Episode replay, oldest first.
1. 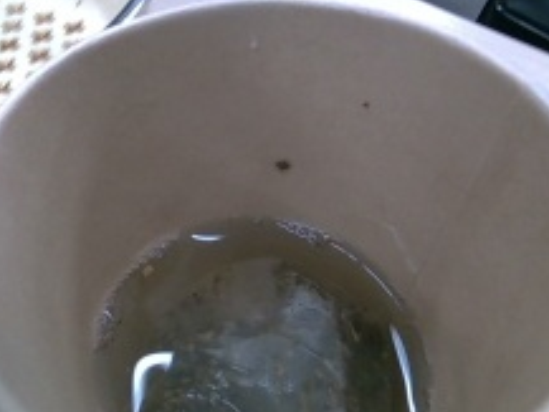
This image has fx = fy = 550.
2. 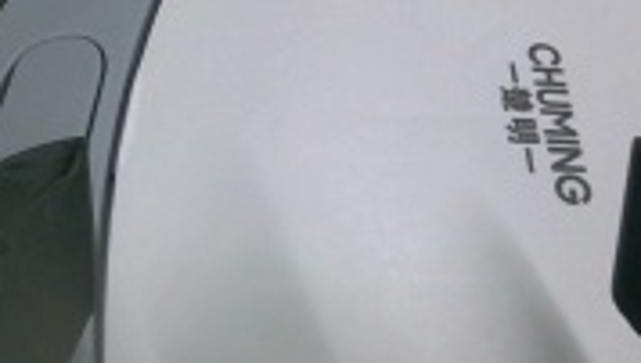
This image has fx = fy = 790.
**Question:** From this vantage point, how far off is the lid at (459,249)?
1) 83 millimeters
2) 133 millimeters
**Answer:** 2

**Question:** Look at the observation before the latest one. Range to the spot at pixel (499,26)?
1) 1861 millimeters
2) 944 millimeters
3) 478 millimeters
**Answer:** 2

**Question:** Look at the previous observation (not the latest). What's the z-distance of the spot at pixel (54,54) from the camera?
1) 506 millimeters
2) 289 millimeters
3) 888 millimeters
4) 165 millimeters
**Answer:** 4

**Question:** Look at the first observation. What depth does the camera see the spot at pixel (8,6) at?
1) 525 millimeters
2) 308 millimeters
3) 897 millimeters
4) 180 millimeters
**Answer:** 4

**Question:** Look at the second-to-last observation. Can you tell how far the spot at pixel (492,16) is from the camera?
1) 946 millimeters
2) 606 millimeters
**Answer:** 1

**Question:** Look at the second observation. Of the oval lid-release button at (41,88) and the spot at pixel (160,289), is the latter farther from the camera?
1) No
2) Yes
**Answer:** 1

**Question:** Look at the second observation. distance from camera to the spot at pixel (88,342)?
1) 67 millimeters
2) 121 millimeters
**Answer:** 2

